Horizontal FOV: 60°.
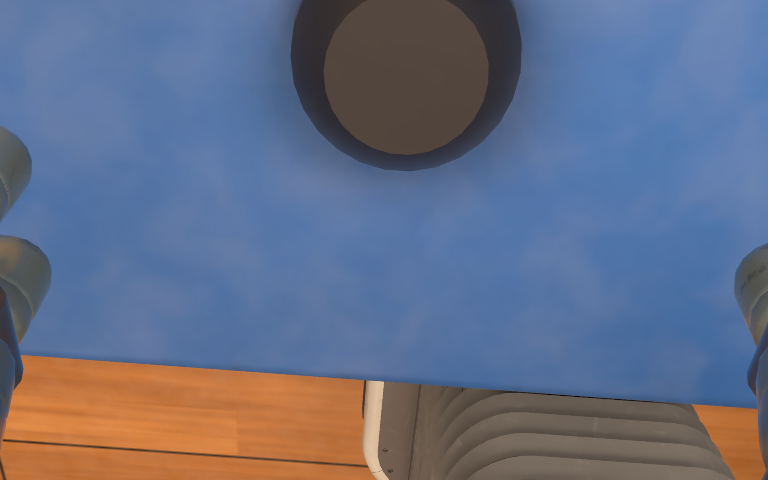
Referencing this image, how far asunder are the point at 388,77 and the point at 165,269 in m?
0.173

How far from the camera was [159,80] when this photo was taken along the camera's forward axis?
11.89 inches

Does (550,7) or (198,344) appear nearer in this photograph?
(550,7)

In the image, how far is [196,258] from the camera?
34.5 cm

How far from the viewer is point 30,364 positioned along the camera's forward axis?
1326 mm

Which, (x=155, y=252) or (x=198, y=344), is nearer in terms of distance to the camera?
(x=155, y=252)

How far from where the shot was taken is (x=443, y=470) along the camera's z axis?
2.345 ft

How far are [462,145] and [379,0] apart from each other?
66 millimetres

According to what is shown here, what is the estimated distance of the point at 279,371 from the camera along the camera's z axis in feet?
1.249

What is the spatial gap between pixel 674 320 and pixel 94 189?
30.5 cm

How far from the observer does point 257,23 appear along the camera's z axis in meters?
0.289

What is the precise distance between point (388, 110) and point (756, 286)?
0.512ft

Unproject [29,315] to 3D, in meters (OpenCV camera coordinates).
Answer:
(-0.064, 0.014, 0.121)

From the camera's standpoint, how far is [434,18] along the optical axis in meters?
0.234

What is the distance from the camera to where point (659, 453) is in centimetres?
65.6

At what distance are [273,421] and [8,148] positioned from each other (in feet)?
4.377

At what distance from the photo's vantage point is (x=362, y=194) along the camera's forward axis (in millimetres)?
326

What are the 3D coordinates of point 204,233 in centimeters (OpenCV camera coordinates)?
(-9.1, -0.3, 33.8)

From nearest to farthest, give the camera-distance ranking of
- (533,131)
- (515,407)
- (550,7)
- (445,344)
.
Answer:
(550,7)
(533,131)
(445,344)
(515,407)

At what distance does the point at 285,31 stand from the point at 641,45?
0.154 m

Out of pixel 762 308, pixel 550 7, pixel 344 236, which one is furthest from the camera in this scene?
pixel 344 236

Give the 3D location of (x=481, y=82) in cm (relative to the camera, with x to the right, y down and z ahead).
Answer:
(3.5, -5.7, 24.4)

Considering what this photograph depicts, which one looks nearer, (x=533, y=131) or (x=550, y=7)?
(x=550, y=7)
